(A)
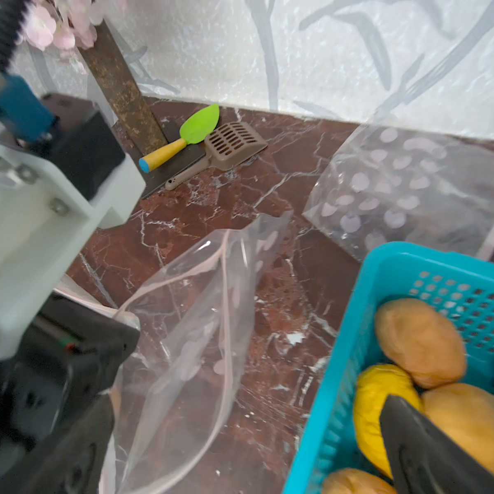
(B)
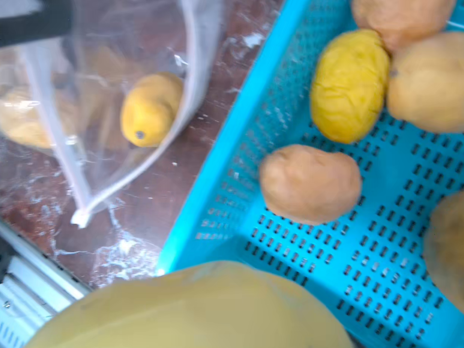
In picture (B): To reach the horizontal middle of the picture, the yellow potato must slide left.
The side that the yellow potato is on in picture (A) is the right.
